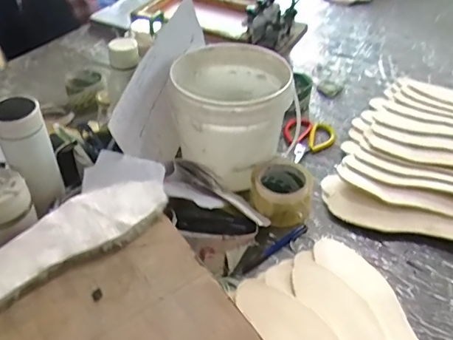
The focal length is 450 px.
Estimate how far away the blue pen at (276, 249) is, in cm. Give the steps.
Edge pixels: (241, 271), (306, 225)
Physical size across the view: about 13.0 cm
Apparent size = sqrt((306 - 241)^2 + (271 - 225)^2) = 80 px
Distance = focal length * physical size / apparent size = 450 * 13.0 / 80 = 73.1 cm
